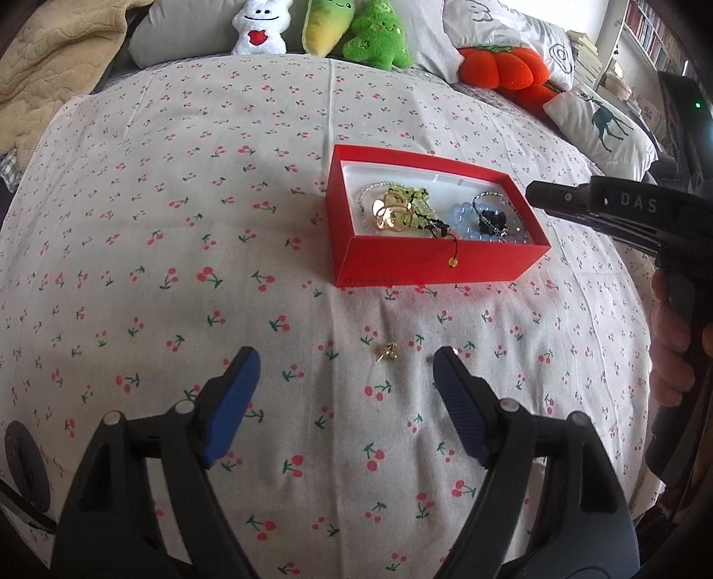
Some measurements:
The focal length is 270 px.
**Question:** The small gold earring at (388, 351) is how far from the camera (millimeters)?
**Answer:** 171 mm

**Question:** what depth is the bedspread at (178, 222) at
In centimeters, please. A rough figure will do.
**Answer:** 18 cm

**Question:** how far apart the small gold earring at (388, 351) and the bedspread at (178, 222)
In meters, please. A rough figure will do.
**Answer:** 0.18 m

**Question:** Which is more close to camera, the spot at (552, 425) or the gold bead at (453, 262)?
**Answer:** the spot at (552, 425)

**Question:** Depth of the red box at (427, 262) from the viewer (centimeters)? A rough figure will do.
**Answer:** 18 cm

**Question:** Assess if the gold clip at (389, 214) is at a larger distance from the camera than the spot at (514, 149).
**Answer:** no

